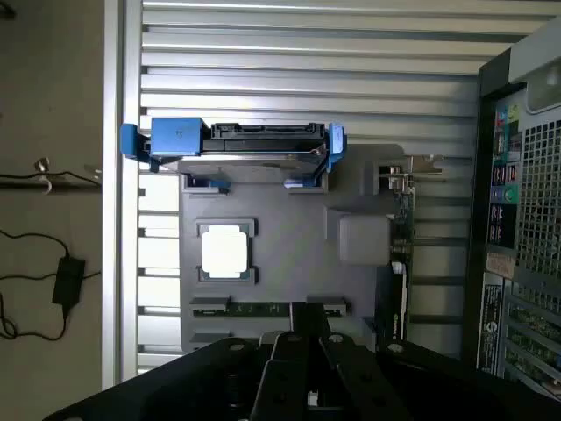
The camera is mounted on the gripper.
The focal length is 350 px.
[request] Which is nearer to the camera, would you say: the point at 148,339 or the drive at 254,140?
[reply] drive at 254,140
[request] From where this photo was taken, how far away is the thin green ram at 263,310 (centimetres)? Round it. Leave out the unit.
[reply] 33
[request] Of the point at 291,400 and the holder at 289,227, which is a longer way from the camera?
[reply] holder at 289,227
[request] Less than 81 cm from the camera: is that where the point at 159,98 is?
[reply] yes
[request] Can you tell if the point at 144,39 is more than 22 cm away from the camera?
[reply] yes
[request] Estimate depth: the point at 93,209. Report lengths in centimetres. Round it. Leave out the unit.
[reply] 120
